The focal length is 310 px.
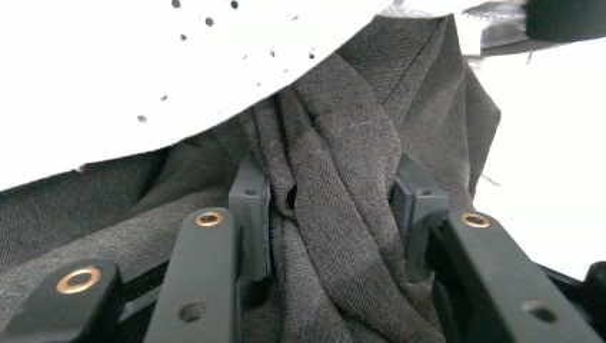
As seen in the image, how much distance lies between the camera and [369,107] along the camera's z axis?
0.086 m

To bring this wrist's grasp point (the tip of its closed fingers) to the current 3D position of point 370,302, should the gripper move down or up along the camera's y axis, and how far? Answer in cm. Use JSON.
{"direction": "down", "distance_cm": 3.2}

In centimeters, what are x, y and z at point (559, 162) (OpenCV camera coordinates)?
(18.0, -0.7, 21.6)

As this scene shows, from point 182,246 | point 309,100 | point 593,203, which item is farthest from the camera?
point 593,203

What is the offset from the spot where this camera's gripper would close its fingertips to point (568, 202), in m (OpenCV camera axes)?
(0.166, 0.018, 0.093)

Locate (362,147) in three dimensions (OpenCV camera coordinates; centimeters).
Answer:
(1.6, -0.6, 8.4)

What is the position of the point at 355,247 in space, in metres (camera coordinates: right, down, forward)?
(0.013, 0.020, 0.080)

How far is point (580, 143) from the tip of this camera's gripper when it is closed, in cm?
22.8

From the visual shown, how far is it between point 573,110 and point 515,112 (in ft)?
0.181

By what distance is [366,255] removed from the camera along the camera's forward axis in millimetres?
80

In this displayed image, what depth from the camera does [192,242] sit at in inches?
2.60

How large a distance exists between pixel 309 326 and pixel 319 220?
0.027 m

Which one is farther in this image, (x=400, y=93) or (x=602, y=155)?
(x=602, y=155)

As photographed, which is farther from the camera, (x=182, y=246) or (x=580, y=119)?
(x=580, y=119)

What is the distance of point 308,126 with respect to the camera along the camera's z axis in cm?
8.7

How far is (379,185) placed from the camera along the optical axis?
0.274ft

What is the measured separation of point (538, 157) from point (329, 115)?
0.203m

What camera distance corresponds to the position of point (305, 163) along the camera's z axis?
85mm

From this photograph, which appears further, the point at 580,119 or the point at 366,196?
the point at 580,119

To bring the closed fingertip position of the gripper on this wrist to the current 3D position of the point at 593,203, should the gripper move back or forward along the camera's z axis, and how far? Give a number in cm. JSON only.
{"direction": "forward", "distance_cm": 9.7}

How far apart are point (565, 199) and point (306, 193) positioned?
21.3 cm

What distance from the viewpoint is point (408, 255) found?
0.082m

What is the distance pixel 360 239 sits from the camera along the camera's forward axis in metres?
0.080

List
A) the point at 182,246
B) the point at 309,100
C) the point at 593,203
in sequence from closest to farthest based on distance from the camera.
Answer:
the point at 182,246
the point at 309,100
the point at 593,203

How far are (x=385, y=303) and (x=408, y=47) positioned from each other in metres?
0.076

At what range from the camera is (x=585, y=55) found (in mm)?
269
